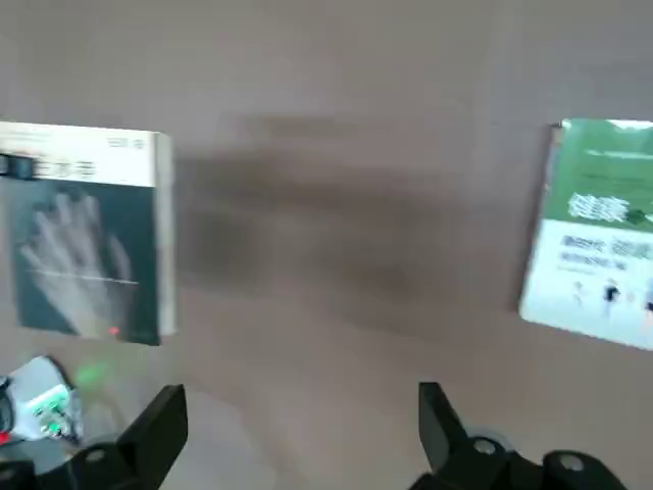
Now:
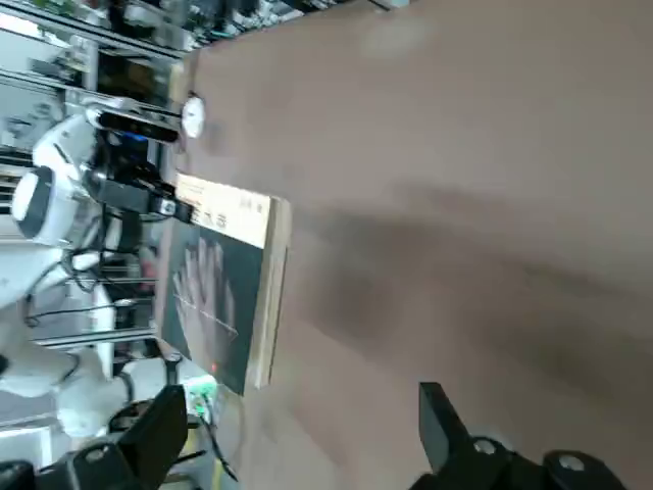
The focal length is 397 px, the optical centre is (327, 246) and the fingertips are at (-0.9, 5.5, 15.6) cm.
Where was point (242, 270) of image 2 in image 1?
[128, 216]
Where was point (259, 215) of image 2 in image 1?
[141, 152]
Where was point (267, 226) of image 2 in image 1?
[154, 162]
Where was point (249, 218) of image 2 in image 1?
[127, 158]
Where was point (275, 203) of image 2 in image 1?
[157, 137]
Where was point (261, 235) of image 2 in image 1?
[148, 173]
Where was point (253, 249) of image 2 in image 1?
[140, 190]
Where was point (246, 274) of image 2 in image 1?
[135, 219]
